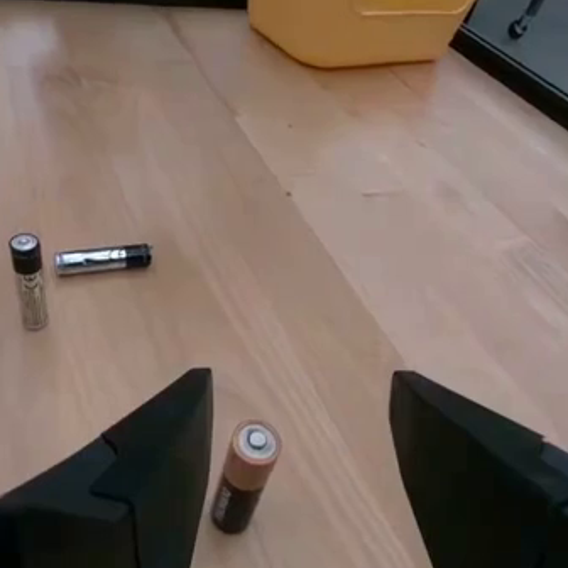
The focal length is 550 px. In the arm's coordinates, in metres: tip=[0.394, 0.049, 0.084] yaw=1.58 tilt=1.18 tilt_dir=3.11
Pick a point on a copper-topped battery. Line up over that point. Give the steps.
Copper-topped battery: pixel (242, 475)
Going straight down, the gripper lands at: (253, 565)
Offset right in the picture ≈ -0.007 m
Offset up in the picture ≈ 0.009 m
Picture right, in the arm's axes = (cos(yaw), sin(yaw)) = (cos(1.58), sin(1.58)) = (-0.009, 1.000)
Picture up, in the arm's axes = (-sin(yaw), cos(yaw)) = (-1.000, -0.009)
Move = offset right × picture right + offset up × picture up = -0.007 × (-0.009, 1.000) + 0.009 × (-1.000, -0.009) = (-0.009, -0.007) m
Goal = tip + move = (0.394, 0.049) + (-0.009, -0.007) = (0.385, 0.042) m
Distance to move = √((-0.009)² + (-0.007)²) = 0.011 m
Lined up to begin with (within 0.02 m)? 0.011 < 0.02, so yes
